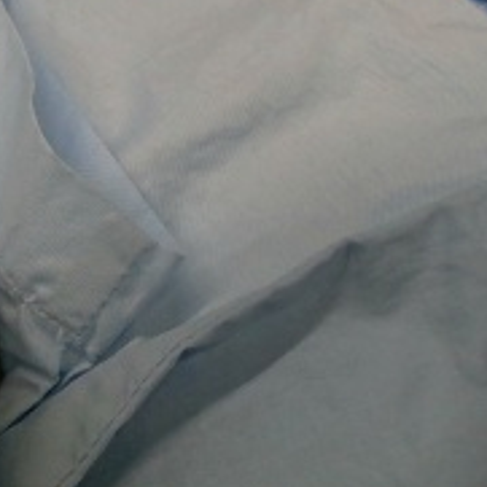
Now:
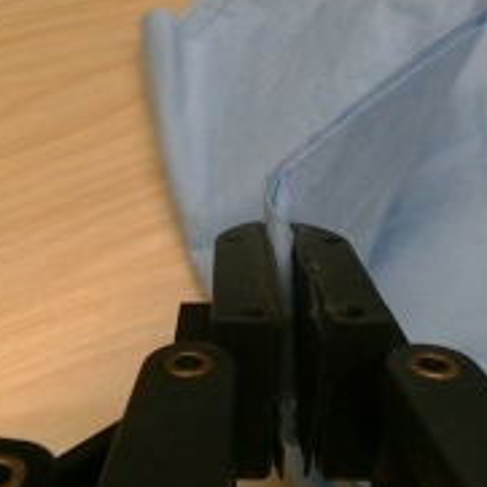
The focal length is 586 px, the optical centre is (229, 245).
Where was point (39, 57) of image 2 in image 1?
out of view
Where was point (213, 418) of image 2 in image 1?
on the gripper
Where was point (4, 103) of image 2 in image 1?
out of view
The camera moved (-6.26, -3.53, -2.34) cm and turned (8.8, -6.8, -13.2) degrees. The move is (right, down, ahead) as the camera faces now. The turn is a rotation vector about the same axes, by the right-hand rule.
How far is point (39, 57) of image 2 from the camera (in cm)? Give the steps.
In image 1: out of view, so can't triangulate
Depth by eye ≈ 21.4 cm
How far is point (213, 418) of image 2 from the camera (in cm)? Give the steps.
In image 1: it moves with the camera, so can't triangulate
Depth by eye ≈ 6.3 cm
